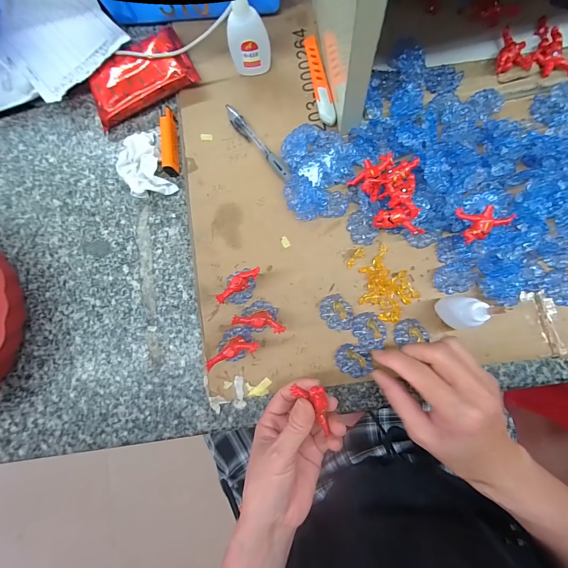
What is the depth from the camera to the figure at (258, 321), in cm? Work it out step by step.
Opposite edges: (232, 317), (285, 327)
Physical size across the line of sight ≈ 5.3 cm
Size in the image = √((285 − 232)² + (327 − 317)²) = 54 px
Focal length ≈ 300 px
Depth = focal length × physical size ÷ size in the image = 300 × 5.3 ÷ 54 = 29.4 cm
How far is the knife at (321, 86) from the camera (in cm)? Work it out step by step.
Opposite edges: (309, 36), (330, 126)
Physical size across the line of sight ≈ 10.8 cm
Size in the image = √((330 − 309)² + (126 − 36)²) = 92 px
Depth = focal length × physical size ÷ size in the image = 300 × 10.8 ÷ 92 = 35.2 cm
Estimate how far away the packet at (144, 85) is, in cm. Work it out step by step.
Opposite edges: (96, 106), (188, 56)
Physical size across the line of sight ≈ 13.0 cm
Size in the image = √((188 − 96)² + (106 − 56)²) = 105 px
Depth = focal length × physical size ÷ size in the image = 300 × 13.0 ÷ 105 = 37.1 cm
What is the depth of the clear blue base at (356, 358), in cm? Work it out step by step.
Opposite edges: (335, 360), (371, 360)
Physical size across the line of sight ≈ 3.7 cm
Size in the image = 371 − 335 = 36 px
Depth = focal length × physical size ÷ size in the image = 300 × 3.7 ÷ 36 = 30.8 cm
